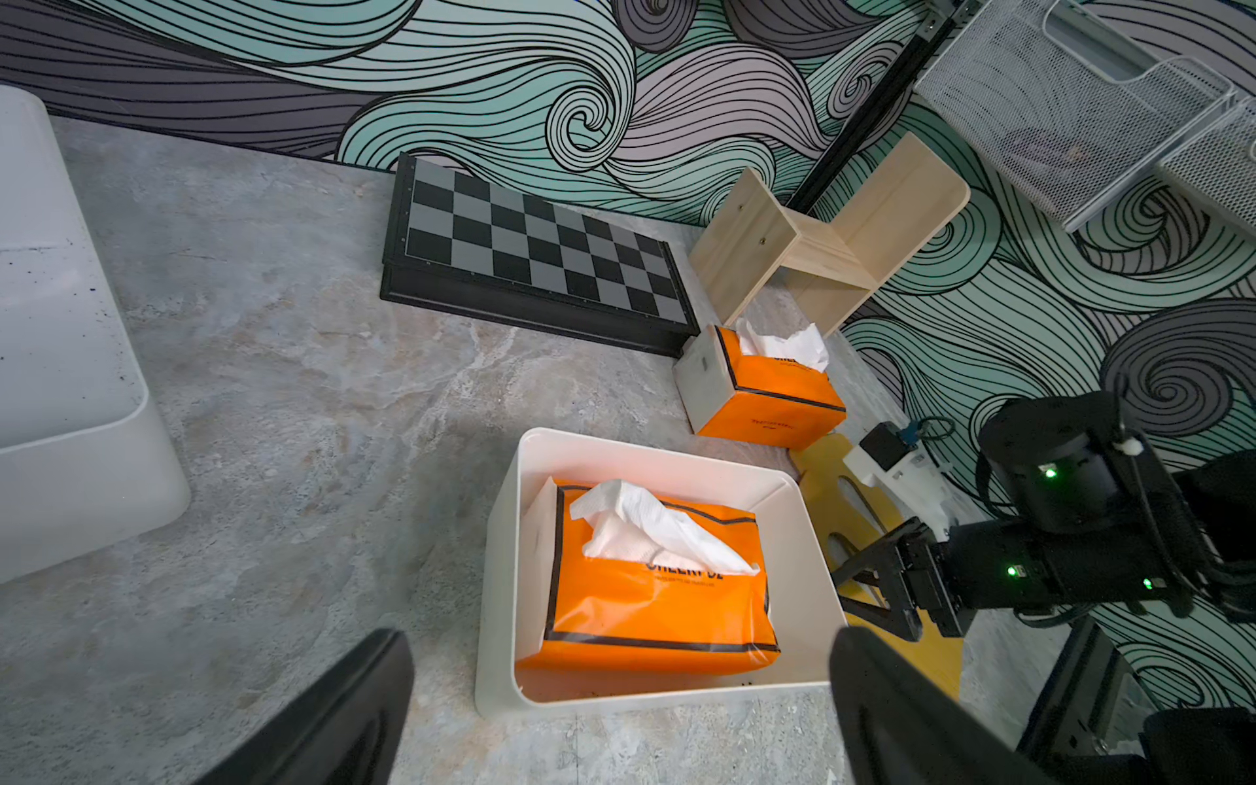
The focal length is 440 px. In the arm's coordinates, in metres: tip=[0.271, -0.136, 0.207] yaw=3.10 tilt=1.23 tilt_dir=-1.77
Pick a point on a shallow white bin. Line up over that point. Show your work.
Shallow white bin: at (551, 453)
Spot straight below the gripper: (464, 749)
Error right in the image ≈ 0.010 m
Error up in the image ≈ 0.131 m
Image right, in the arm's axes = (cos(yaw), sin(yaw)) = (cos(3.10), sin(3.10)) = (-0.999, 0.042)
Image up, in the arm's axes = (-sin(yaw), cos(yaw)) = (-0.042, -0.999)
Move = error right × image right + error up × image up = 0.010 × (-0.999, 0.042) + 0.131 × (-0.042, -0.999) = (-0.015, -0.130) m
New position = tip + move = (0.271, -0.136) + (-0.015, -0.130) = (0.256, -0.266) m
Length of the move = √((-0.015)² + (-0.130)²) = 0.131 m
Already lined up (within 0.02 m)? 0.131 ≥ 0.02, so no
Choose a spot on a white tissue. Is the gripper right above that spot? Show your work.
White tissue: at (800, 347)
Spot straight below the gripper: (464, 749)
Error right in the image ≈ 0.248 m
Error up in the image ≈ 0.309 m
Image right, in the arm's axes = (cos(yaw), sin(yaw)) = (cos(3.10), sin(3.10)) = (-0.999, 0.042)
Image up, in the arm's axes = (-sin(yaw), cos(yaw)) = (-0.042, -0.999)
Move = error right × image right + error up × image up = 0.248 × (-0.999, 0.042) + 0.309 × (-0.042, -0.999) = (-0.261, -0.298) m
New position = tip + move = (0.271, -0.136) + (-0.261, -0.298) = (0.010, -0.434) m
Length of the move = √((-0.261)² + (-0.298)²) = 0.396 m
Lined up (within 0.02 m)? 0.396 ≥ 0.02, so no
